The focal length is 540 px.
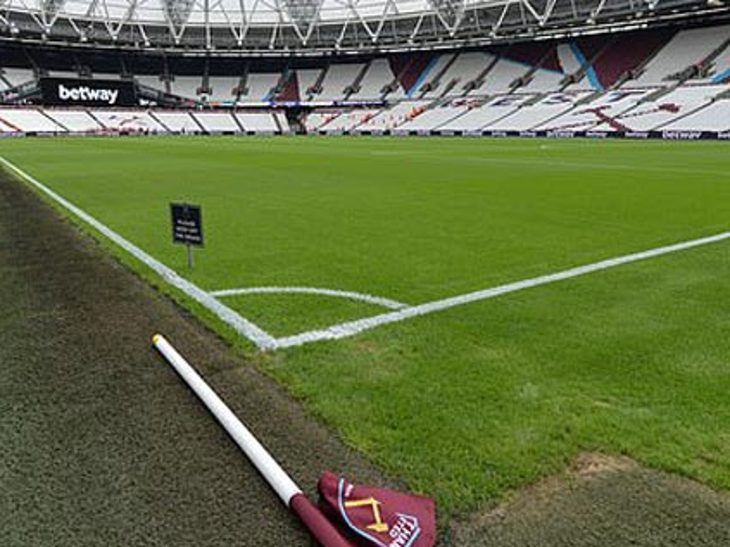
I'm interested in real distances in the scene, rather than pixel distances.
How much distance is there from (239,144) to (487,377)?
36540 mm

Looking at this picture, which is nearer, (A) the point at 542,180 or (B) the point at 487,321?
(B) the point at 487,321

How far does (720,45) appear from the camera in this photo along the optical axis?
52445 millimetres

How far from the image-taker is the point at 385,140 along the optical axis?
1730 inches

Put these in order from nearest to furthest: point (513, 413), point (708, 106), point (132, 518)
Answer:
point (132, 518) < point (513, 413) < point (708, 106)

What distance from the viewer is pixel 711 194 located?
1115 cm

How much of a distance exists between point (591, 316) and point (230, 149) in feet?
91.7

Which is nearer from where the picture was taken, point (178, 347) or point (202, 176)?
point (178, 347)

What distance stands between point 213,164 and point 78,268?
13.9 metres

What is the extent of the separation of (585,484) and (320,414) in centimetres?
115

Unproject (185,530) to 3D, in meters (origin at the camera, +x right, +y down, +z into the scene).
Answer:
(-0.63, 0.90, 1.83)

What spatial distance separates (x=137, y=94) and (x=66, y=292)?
74.1 meters

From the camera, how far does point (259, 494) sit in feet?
6.71

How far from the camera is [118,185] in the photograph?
39.1ft

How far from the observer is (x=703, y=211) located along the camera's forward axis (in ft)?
29.8

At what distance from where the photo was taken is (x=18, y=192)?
34.7 feet

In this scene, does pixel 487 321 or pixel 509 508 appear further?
pixel 487 321

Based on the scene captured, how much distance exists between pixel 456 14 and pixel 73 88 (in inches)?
1815

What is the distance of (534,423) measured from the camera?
8.66 feet

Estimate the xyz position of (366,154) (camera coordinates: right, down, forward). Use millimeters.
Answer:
(-25, -5392, 24606)

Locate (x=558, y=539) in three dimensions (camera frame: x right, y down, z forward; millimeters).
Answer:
(646, 904, 1935)

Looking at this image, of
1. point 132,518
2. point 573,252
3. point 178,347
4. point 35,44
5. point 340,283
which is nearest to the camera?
point 132,518

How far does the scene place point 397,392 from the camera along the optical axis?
286 cm
